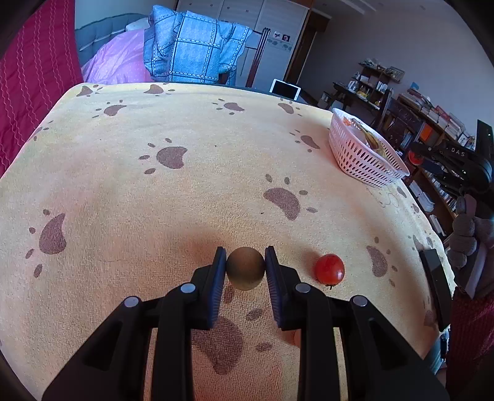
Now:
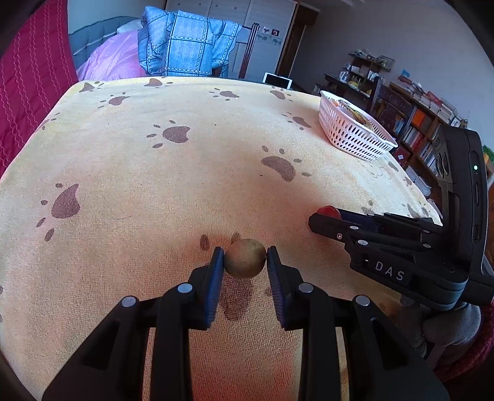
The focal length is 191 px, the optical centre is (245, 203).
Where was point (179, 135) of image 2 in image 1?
[174, 159]
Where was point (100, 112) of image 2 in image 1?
[94, 123]
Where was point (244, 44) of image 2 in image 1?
[253, 50]
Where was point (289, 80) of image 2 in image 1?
[297, 88]
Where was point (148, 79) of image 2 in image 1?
[149, 85]
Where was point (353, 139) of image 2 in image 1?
[364, 167]
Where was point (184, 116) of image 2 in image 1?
[182, 134]
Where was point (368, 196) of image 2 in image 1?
[375, 232]
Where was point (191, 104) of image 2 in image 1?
[191, 118]
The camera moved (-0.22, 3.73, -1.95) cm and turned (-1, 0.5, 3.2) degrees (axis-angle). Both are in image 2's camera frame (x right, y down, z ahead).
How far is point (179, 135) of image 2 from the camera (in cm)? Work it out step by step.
In image 1: (174, 159)
Lens distortion: too large to triangulate
Depth ~ 22.7 cm
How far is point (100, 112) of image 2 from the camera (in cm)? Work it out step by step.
In image 1: (94, 123)
Lens distortion: too large to triangulate
Depth ~ 21.9 cm
